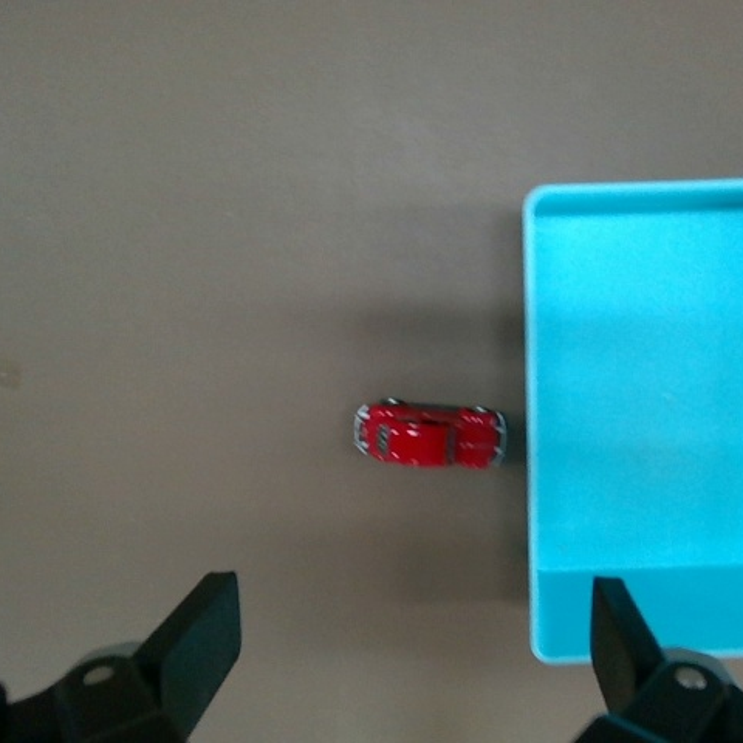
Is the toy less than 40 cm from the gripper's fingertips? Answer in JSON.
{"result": true}
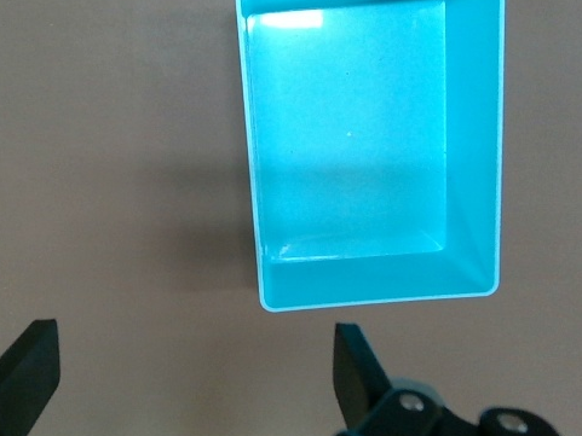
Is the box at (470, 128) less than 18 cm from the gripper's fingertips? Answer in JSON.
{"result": false}
